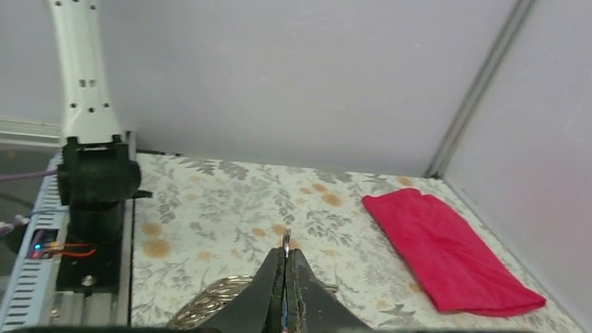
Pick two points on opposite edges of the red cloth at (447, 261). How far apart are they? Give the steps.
True size ≈ 29.3 cm
Opposite edges: (382, 196), (502, 315)
Size in the image = √((502 - 382)² + (315 - 196)²) = 169 px
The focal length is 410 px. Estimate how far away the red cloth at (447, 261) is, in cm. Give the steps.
Distance from the camera = focal length × true size / size in the image = 410 × 29.3 / 169 = 71.1 cm
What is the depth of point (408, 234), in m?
0.717
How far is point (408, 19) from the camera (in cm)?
79.6
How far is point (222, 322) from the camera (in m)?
0.081
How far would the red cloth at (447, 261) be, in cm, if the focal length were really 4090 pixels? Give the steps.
Distance from the camera = focal length × true size / size in the image = 4090 × 29.3 / 169 = 709.1 cm
